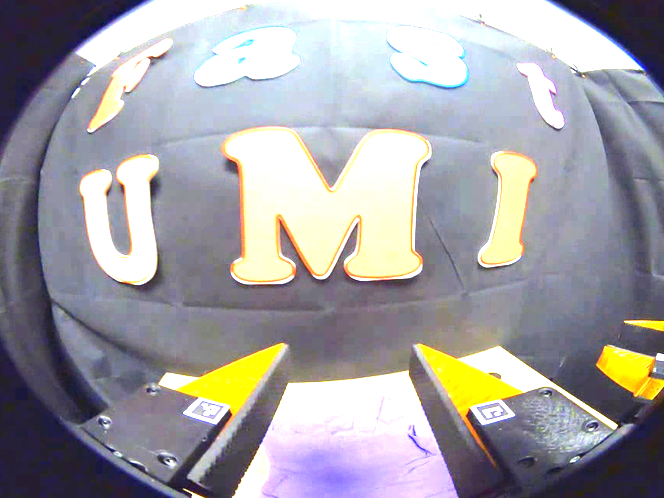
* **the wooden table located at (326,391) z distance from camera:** 616 millimeters.
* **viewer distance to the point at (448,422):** 65 millimeters.
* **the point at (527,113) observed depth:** 415 millimeters.
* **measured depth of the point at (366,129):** 406 millimeters.
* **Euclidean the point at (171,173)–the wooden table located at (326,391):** 746 millimeters.
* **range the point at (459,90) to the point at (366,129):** 270 millimeters.
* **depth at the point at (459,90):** 391 millimeters.
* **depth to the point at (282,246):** 457 millimeters.
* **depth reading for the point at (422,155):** 425 millimeters.
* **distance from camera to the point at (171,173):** 398 millimeters.
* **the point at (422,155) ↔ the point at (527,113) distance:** 425 millimeters.
